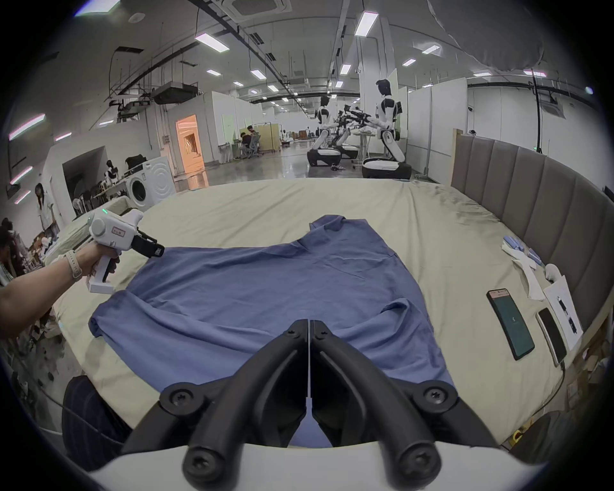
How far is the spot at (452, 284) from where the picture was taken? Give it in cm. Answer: approx. 28 cm
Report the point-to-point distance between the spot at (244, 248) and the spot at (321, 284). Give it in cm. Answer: approx. 20 cm
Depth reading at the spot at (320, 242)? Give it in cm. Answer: approx. 41 cm
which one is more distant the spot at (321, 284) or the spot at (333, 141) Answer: the spot at (333, 141)
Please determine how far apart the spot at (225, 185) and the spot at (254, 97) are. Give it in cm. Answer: approx. 845 cm
